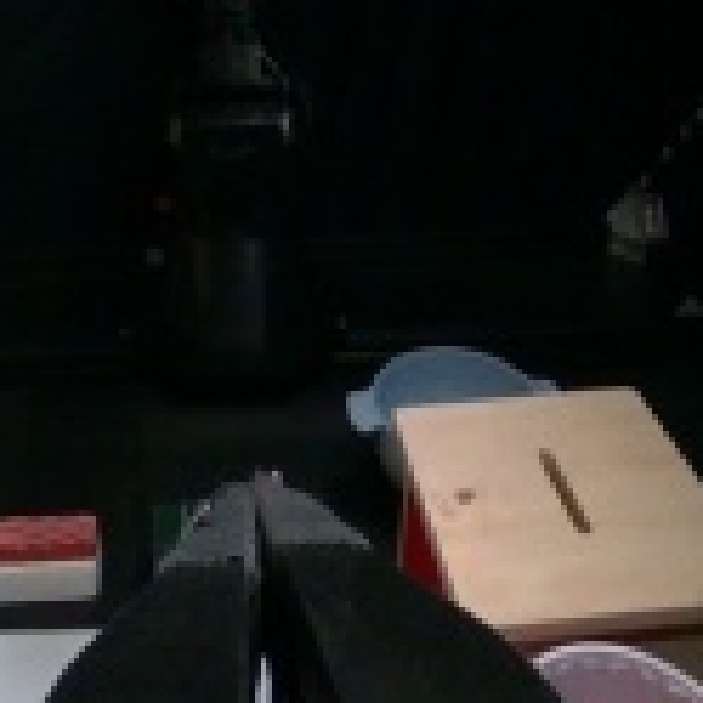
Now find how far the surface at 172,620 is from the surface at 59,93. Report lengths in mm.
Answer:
805 mm
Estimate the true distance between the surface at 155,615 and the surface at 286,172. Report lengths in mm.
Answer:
638 mm
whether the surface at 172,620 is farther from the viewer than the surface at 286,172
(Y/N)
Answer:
N
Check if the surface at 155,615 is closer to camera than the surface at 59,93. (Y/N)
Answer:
Y
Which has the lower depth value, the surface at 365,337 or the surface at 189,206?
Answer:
the surface at 189,206
